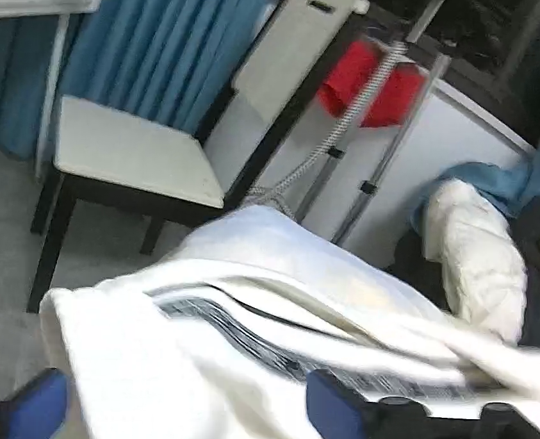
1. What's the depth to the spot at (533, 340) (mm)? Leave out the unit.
1023
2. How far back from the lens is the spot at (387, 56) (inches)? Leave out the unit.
47.9
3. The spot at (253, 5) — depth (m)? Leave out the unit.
1.328
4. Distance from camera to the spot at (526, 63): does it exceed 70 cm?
Yes.
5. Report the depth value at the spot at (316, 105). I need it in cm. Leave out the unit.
147.8
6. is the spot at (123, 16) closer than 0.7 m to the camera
No.
